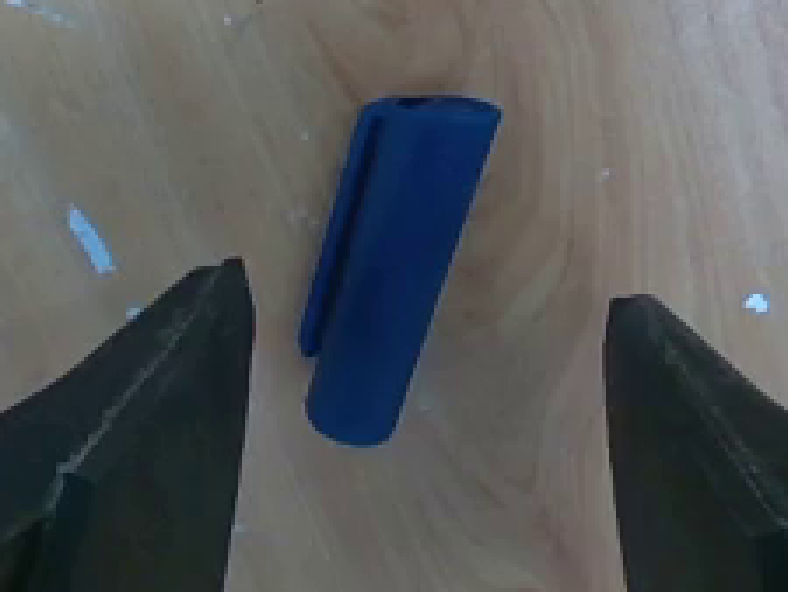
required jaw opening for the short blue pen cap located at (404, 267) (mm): 15
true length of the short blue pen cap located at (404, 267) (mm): 41
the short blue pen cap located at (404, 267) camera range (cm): 15
